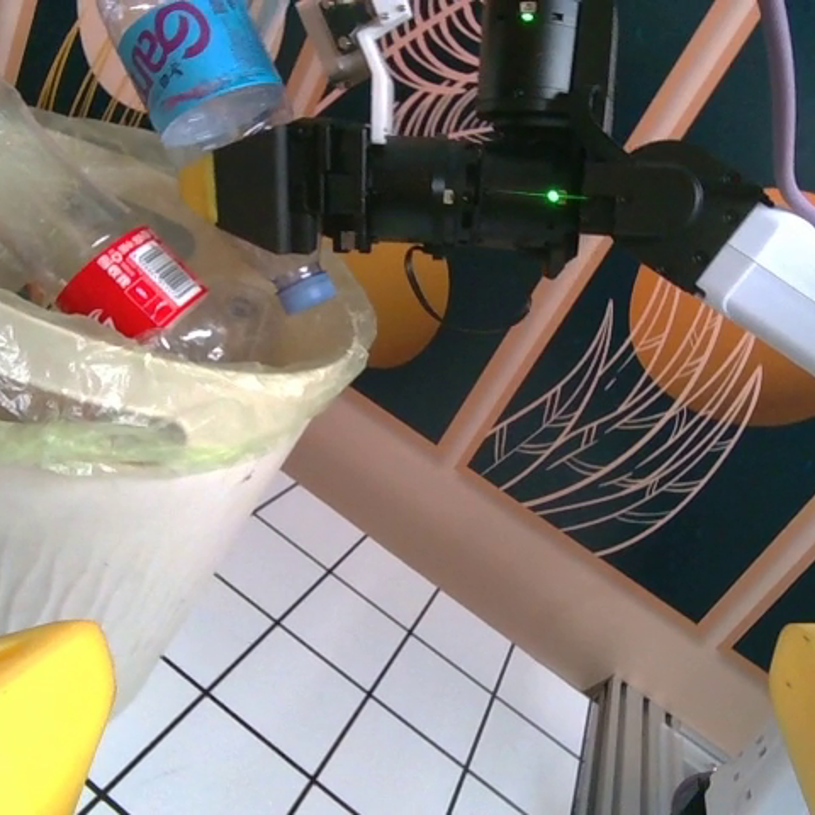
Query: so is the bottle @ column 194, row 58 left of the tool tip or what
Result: yes
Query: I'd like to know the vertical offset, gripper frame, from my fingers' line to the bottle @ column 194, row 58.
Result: up: 8.2 centimetres
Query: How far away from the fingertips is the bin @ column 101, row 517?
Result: 23.1 centimetres
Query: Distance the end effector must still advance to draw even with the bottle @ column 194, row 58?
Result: 30.3 centimetres
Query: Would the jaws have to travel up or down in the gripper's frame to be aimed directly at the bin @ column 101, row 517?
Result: down
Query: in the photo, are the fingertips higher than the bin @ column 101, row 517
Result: no
